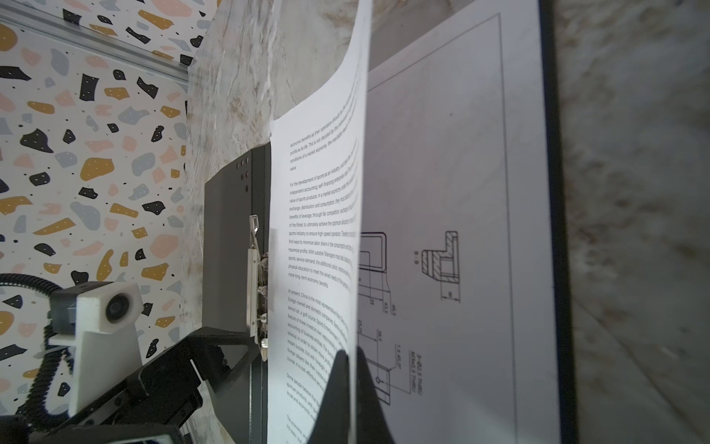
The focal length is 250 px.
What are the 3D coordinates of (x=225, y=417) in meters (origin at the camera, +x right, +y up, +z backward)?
(-0.155, -0.231, -0.309)

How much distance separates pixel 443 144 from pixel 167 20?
64.5 cm

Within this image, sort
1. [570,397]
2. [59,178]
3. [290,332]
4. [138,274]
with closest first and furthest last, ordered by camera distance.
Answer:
1. [570,397]
2. [290,332]
3. [59,178]
4. [138,274]

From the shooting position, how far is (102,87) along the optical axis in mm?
555

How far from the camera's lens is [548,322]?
0.083 m

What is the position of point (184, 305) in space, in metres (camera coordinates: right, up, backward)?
(-0.375, -0.181, -0.566)

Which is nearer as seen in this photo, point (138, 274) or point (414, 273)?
point (414, 273)

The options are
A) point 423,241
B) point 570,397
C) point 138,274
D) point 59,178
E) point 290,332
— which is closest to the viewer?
point 570,397

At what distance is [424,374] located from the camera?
116 millimetres

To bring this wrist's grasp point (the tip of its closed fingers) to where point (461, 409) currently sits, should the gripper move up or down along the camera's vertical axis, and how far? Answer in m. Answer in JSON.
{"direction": "down", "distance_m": 0.023}

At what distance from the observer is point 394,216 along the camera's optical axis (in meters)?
0.132

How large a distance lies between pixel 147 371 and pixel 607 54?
32.8cm

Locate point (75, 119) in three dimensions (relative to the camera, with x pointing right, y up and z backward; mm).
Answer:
(-587, 202, -531)

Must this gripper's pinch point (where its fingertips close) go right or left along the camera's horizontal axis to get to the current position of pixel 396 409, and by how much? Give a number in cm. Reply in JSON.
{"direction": "right", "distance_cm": 2.5}

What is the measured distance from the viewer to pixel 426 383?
0.378 ft

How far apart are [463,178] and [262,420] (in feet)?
0.883

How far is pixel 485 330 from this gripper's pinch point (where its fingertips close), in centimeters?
5.5

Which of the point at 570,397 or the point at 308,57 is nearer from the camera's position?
the point at 570,397

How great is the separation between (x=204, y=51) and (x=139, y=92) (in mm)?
244

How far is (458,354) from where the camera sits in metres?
0.105

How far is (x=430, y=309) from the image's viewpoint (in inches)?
4.53

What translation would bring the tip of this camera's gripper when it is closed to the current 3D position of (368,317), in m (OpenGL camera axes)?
(0.012, -0.002, -0.049)

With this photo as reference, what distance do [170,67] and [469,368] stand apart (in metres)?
0.820

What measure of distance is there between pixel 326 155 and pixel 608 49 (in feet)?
0.442

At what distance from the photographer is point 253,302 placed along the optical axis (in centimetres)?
24.3

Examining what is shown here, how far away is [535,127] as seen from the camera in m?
0.087

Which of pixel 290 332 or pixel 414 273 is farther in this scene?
pixel 290 332
